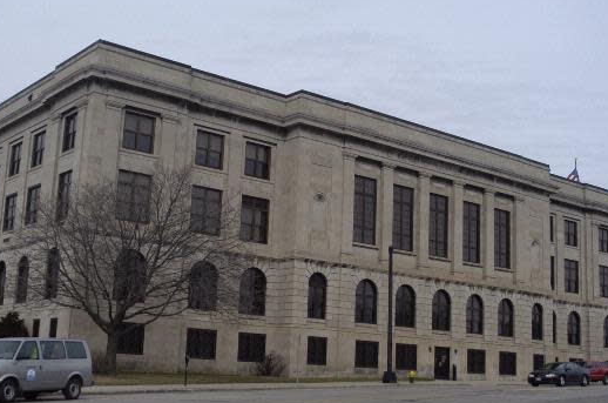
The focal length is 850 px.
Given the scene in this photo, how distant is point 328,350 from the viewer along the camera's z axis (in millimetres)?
54391

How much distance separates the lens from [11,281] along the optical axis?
4875 centimetres

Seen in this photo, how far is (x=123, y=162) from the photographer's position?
48692mm

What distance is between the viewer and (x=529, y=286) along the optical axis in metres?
68.7

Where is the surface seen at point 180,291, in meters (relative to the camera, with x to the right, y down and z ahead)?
(-6.50, 4.74, 44.62)

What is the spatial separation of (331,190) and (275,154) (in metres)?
4.44

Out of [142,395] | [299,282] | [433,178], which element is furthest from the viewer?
[433,178]

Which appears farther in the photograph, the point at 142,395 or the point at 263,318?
the point at 263,318

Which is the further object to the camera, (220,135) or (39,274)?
(220,135)

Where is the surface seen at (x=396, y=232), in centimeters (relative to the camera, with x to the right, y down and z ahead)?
(653, 216, 6035)

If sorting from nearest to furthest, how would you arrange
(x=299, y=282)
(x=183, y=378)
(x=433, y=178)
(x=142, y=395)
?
(x=142, y=395), (x=183, y=378), (x=299, y=282), (x=433, y=178)

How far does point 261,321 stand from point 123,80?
17108 millimetres

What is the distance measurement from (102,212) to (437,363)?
29210 mm

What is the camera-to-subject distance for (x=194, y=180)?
51.7 m

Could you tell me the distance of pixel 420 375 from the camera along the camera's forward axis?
59367mm

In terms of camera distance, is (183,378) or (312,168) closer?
(183,378)

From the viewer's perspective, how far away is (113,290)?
138ft

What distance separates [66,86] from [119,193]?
30.1 feet

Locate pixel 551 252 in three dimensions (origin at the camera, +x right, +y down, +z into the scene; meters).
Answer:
(21.80, 4.45, 75.19)

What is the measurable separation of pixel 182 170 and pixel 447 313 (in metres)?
25.7

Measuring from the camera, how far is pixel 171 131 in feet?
166

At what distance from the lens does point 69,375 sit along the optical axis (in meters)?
26.8

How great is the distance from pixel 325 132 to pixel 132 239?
749 inches
